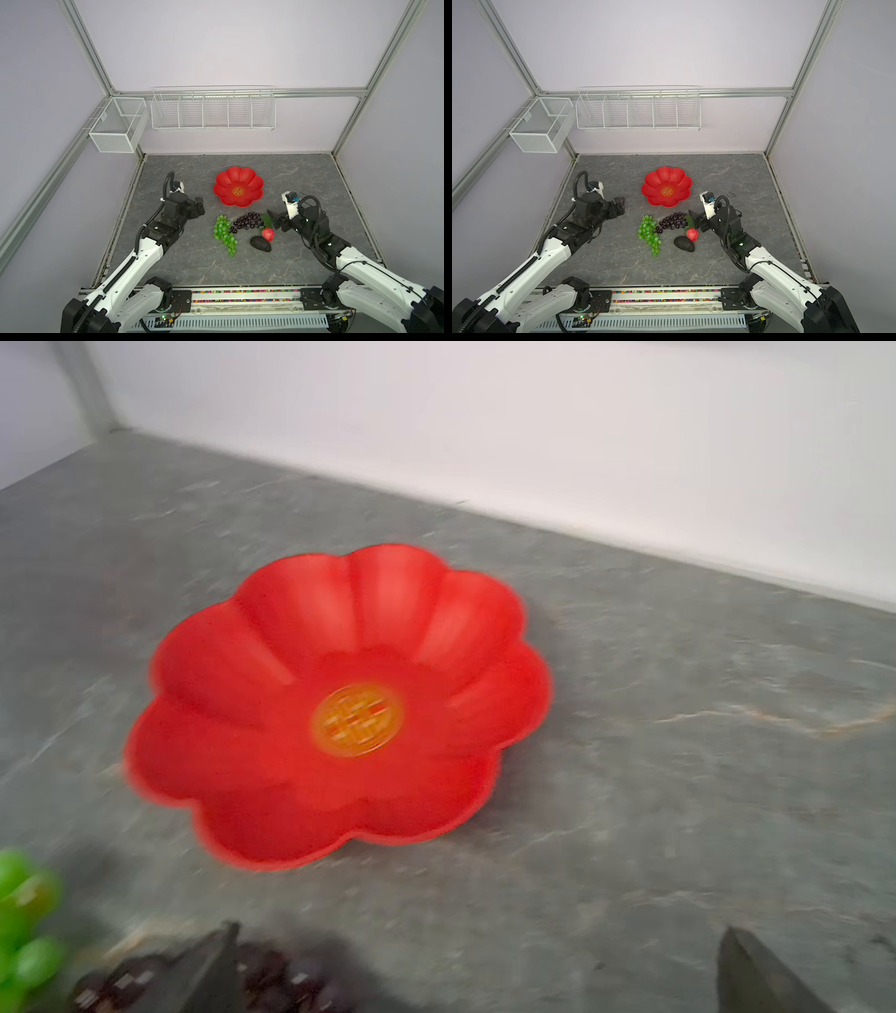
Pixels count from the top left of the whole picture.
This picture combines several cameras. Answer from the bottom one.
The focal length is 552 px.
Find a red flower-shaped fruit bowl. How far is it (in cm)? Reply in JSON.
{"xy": [281, 652], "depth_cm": 40.8}
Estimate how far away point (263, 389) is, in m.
0.61
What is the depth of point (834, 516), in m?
0.45
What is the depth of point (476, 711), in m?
0.37
